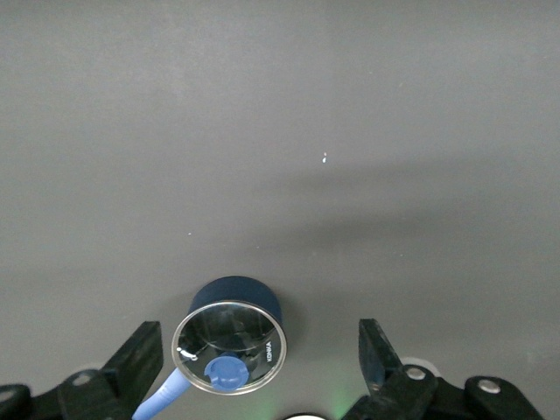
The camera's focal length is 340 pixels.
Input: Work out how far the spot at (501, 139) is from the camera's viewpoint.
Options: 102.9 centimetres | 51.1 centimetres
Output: 51.1 centimetres
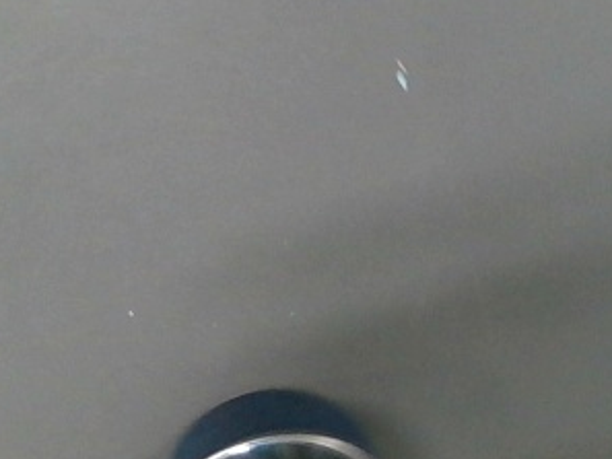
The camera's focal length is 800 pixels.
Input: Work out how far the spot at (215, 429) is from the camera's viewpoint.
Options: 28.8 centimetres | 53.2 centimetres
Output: 53.2 centimetres
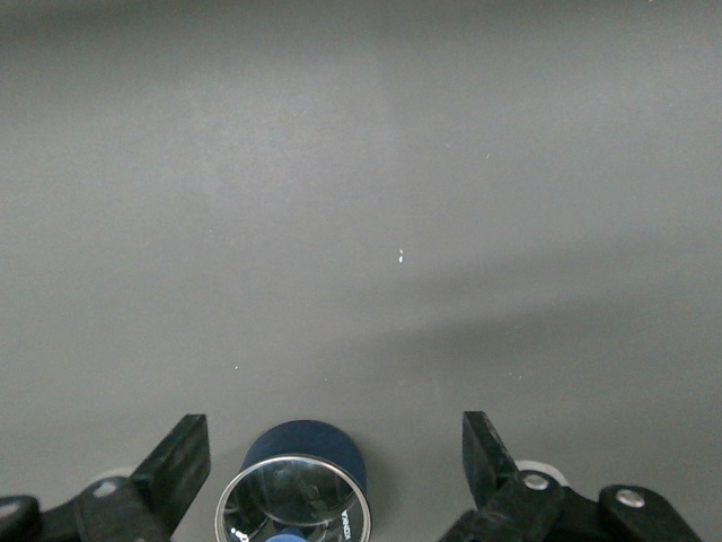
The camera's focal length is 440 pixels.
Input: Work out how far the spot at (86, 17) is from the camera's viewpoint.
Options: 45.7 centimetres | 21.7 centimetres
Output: 45.7 centimetres
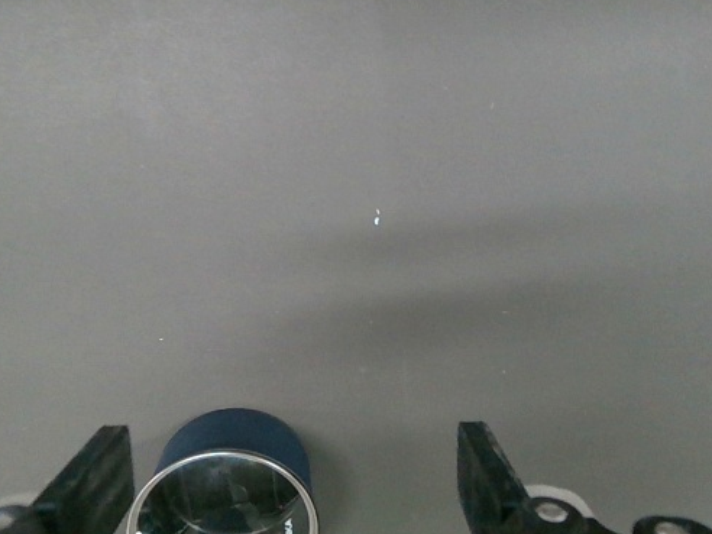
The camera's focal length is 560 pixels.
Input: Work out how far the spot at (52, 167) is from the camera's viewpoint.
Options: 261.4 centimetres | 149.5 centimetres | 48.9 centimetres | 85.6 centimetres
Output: 48.9 centimetres
